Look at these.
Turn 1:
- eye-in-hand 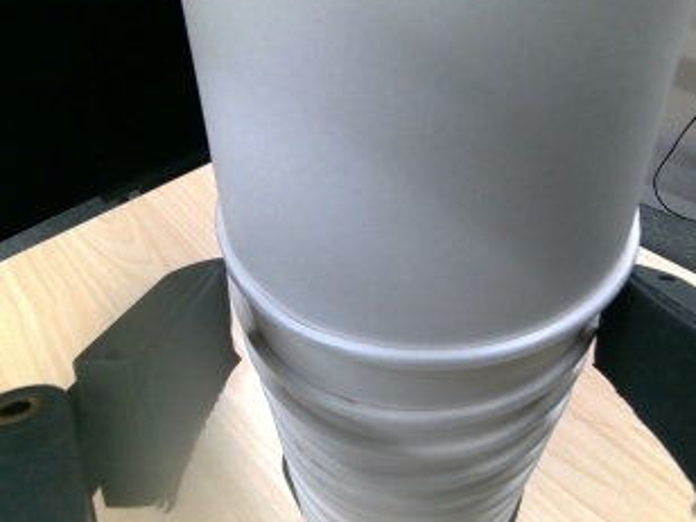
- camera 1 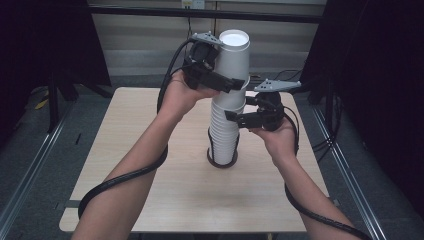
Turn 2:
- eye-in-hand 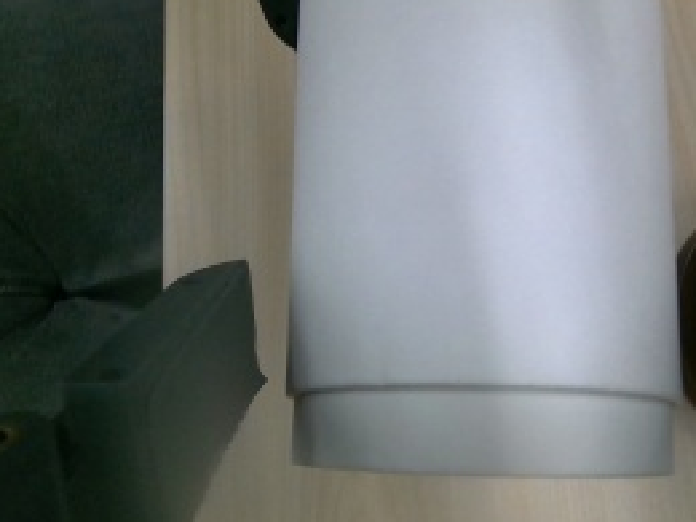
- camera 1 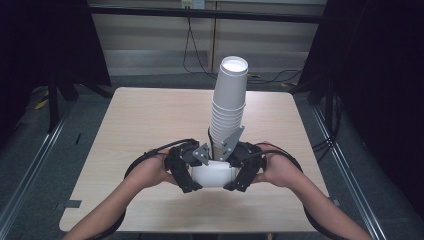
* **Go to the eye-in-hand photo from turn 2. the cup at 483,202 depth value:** 8.6 centimeters
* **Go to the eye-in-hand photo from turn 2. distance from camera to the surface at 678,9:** 23.9 centimeters
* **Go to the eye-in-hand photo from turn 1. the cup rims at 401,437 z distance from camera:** 8.2 centimeters
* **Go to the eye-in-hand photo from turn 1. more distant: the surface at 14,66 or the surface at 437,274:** the surface at 14,66
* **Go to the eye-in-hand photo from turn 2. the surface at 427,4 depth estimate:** 9.3 centimeters
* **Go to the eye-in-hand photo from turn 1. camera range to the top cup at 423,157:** 5.1 centimeters
